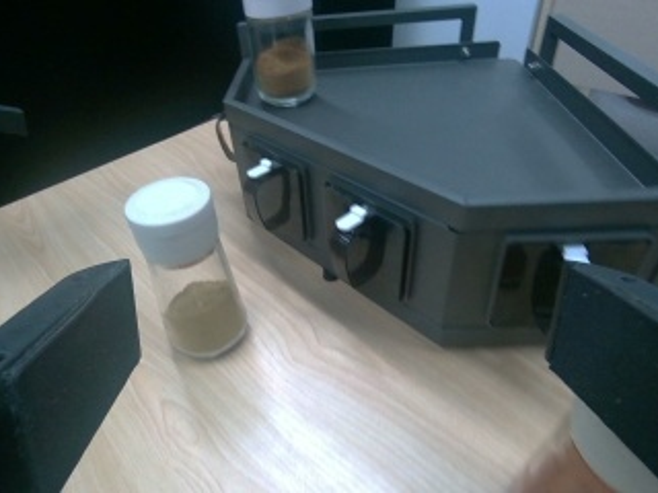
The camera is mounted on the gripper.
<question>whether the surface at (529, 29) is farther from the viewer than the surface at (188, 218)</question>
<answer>Yes</answer>
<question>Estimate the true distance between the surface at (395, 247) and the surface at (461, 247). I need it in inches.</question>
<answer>2.0 inches</answer>
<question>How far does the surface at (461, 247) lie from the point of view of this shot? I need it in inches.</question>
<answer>12.2 inches</answer>
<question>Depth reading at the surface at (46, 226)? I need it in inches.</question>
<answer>22.2 inches</answer>
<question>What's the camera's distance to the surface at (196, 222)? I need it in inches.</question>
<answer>12.0 inches</answer>
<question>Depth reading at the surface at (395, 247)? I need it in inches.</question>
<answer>13.3 inches</answer>
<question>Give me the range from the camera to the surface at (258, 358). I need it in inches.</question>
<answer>15.3 inches</answer>
